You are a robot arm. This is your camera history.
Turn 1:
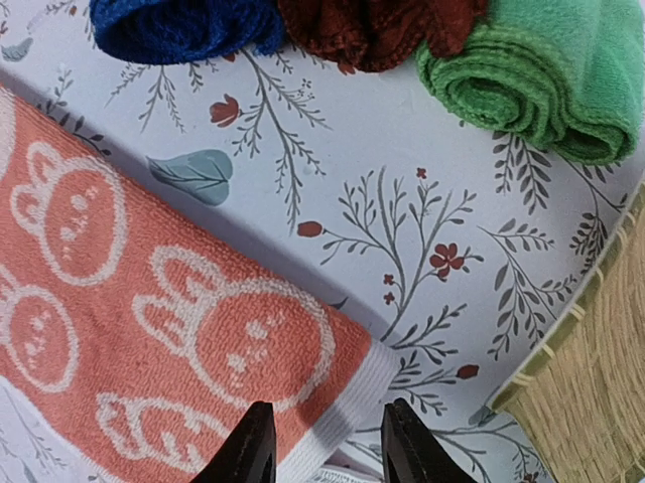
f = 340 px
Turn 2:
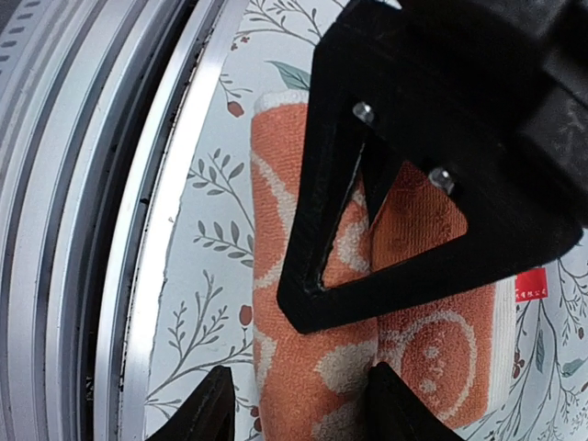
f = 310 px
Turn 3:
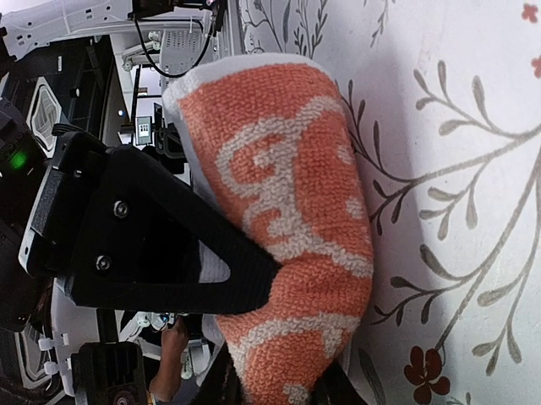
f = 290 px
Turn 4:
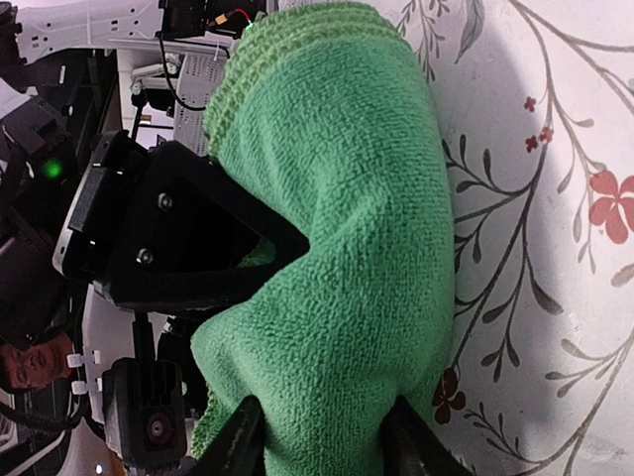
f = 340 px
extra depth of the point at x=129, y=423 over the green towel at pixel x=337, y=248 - 4 cm
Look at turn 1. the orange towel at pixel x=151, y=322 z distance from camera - 11 cm
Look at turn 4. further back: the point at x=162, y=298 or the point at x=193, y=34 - The point at x=193, y=34
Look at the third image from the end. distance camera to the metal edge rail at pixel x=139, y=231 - 14 cm
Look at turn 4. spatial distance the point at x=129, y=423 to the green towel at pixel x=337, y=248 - 12 cm
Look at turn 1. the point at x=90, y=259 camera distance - 11 cm
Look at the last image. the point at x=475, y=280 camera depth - 9 cm
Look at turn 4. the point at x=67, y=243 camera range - 10 cm
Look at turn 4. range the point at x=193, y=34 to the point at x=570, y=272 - 50 cm
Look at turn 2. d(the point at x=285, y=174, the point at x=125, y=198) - 9 cm
